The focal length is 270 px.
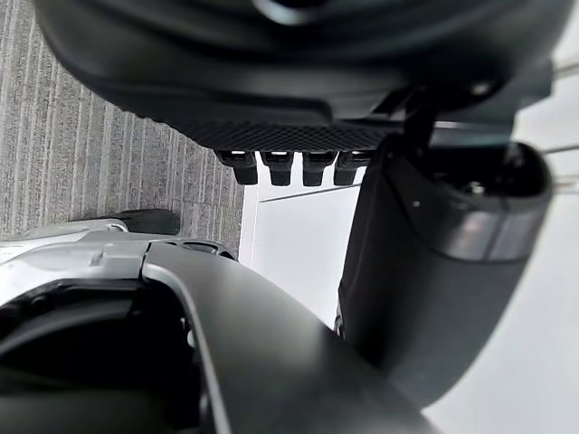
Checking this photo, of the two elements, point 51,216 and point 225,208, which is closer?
point 51,216

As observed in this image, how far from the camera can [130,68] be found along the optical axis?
48 millimetres

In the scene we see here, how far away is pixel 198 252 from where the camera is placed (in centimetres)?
9.3

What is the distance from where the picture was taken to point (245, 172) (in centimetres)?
14.2

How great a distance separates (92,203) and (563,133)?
0.66 meters

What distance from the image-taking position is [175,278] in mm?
74

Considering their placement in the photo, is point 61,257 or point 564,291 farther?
point 564,291

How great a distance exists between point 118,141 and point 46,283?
0.57m

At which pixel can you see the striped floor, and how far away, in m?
[90,182], 0.517 m

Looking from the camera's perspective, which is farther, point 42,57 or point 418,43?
point 42,57

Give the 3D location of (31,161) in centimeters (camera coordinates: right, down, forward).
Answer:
(-48.1, -12.7, 47.3)

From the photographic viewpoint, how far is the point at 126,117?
1.777ft

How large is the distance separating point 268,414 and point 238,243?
0.64 m

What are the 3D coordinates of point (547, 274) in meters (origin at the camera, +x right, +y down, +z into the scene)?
(0.141, 0.024, 0.154)

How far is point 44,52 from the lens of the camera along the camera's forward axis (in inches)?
18.67

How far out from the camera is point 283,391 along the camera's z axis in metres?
0.05

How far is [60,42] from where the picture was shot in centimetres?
4.6

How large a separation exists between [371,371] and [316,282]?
12.29 inches
